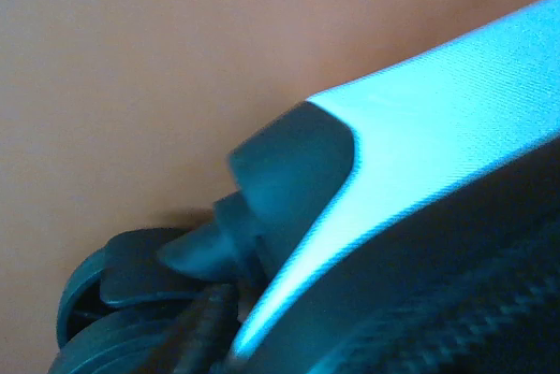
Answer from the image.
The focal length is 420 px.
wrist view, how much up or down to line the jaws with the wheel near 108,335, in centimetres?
It's 1.4 centimetres down.
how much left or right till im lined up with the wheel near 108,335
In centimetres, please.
Approximately 4.7 centimetres left.
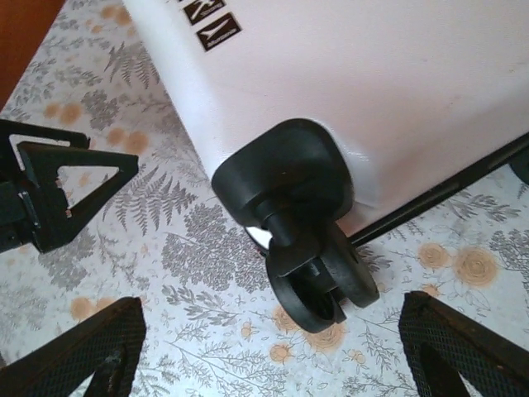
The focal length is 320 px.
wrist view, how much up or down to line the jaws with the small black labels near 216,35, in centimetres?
It's 7.4 centimetres up.
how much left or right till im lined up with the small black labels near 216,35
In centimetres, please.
Approximately 3.4 centimetres left.
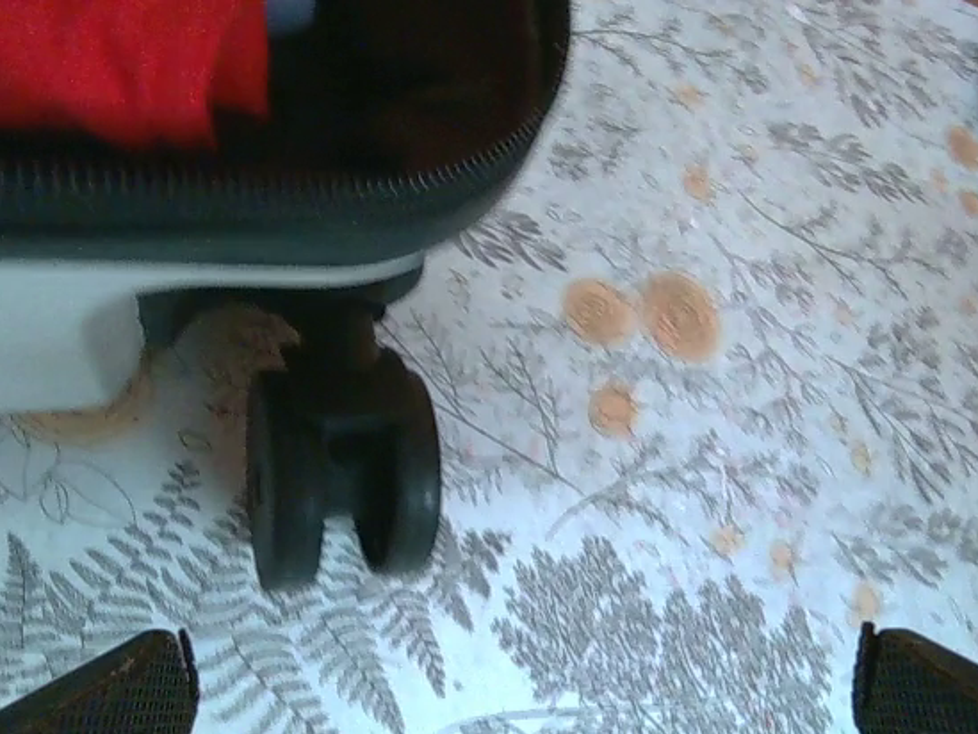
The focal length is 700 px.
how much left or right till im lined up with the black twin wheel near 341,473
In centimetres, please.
Approximately 4.2 centimetres left.
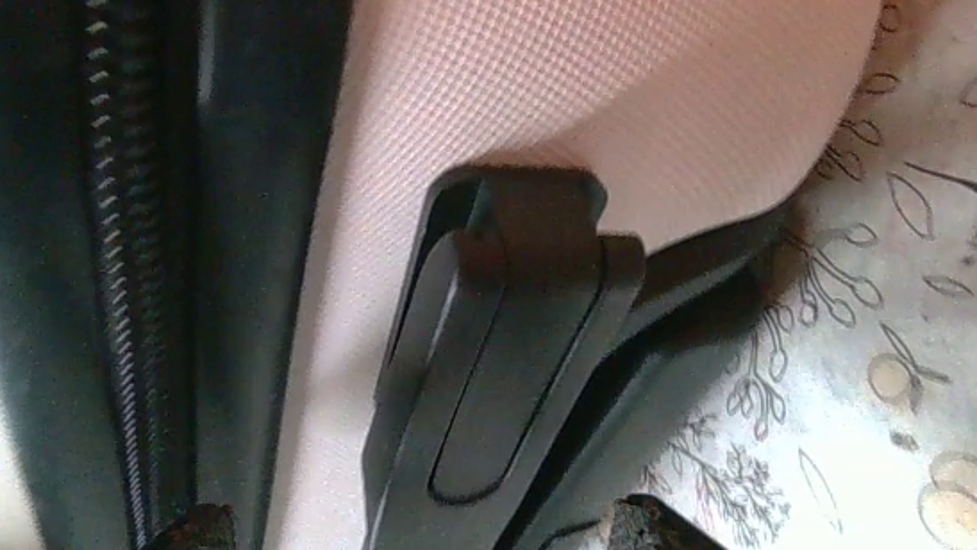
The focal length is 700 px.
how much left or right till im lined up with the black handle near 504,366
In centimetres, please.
Approximately 0.9 centimetres right.
